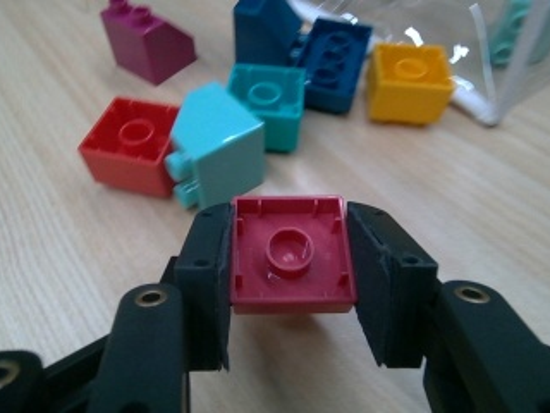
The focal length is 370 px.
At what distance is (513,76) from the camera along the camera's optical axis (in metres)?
0.16

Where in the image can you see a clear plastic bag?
(531, 43)

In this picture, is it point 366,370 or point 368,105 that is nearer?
point 366,370

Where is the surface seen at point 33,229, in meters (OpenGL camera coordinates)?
(-0.092, -0.009, -0.137)

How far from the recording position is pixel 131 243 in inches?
5.33

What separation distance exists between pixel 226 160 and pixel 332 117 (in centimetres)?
7.3

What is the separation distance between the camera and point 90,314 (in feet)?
0.39

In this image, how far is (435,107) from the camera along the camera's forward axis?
0.16 m

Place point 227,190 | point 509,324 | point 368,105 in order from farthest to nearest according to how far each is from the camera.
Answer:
point 368,105, point 227,190, point 509,324

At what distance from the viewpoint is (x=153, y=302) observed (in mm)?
64

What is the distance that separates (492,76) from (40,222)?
227 millimetres

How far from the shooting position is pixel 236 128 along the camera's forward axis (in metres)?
0.13

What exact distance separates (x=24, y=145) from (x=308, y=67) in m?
0.14

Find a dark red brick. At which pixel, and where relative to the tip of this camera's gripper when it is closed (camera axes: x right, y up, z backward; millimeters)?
[289,258], offset (0, -6, 23)

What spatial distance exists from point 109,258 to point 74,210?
0.03 m

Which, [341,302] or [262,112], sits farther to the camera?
[262,112]

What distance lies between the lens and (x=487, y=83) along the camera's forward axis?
0.648 ft

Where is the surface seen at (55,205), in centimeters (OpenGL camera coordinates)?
(-8.7, 0.0, -14.4)

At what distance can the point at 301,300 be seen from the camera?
7.9 cm
